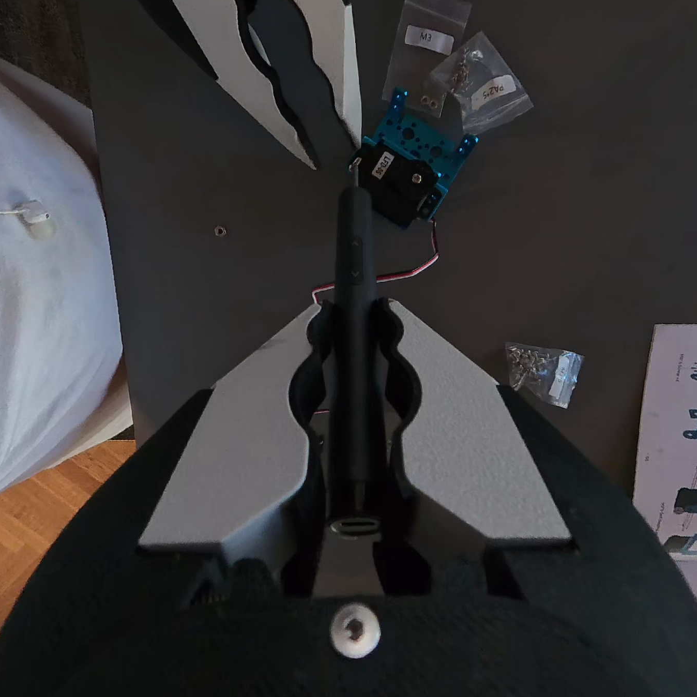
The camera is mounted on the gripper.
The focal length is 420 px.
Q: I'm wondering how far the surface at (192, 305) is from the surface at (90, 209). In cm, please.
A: About 8.5 centimeters.
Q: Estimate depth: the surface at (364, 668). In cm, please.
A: About 4.8 centimeters.
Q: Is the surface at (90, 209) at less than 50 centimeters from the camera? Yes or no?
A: Yes.
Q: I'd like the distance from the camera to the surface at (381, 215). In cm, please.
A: About 28.1 centimeters.
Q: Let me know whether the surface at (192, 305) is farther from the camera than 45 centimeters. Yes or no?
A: No.
